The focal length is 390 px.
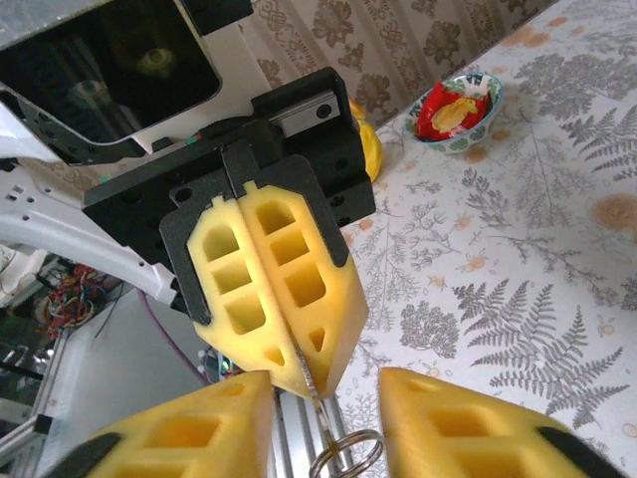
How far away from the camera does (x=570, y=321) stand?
32.2 cm

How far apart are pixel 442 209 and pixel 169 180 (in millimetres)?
391

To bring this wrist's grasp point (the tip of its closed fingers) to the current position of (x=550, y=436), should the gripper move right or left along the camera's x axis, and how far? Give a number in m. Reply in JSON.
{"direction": "right", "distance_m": 0.035}

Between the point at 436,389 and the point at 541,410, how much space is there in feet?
0.936

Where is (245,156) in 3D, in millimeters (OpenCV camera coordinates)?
(-25, -27, 127)

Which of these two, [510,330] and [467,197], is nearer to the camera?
[510,330]

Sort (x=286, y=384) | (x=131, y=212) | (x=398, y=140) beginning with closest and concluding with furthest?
(x=286, y=384)
(x=131, y=212)
(x=398, y=140)

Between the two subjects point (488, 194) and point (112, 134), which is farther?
point (488, 194)

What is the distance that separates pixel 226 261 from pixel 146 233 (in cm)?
4.9

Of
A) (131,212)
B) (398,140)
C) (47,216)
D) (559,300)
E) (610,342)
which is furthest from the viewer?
(398,140)

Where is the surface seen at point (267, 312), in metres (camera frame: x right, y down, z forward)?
(-0.015, 0.021, 0.111)

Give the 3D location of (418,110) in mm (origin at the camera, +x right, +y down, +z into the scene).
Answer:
(132, -175, 529)

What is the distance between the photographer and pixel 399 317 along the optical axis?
0.416 meters

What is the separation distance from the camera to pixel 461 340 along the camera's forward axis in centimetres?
36.5

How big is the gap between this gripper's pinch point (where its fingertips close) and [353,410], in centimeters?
32.1

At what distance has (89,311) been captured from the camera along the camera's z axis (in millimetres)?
835

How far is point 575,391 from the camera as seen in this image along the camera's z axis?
0.961 ft

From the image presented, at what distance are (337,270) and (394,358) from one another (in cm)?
30.8

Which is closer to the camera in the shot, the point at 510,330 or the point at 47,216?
the point at 510,330

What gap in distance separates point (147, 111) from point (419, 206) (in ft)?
1.375

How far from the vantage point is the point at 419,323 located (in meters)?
0.399

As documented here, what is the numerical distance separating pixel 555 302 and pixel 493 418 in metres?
0.325

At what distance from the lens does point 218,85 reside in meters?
0.113

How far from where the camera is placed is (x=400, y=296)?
1.413 ft

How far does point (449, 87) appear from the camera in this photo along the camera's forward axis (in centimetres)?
51.9

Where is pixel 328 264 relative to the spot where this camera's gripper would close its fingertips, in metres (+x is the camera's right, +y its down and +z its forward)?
(0.001, -0.028, 0.020)

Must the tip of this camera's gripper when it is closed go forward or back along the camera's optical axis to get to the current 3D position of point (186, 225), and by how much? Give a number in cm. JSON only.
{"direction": "forward", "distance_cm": 2.9}
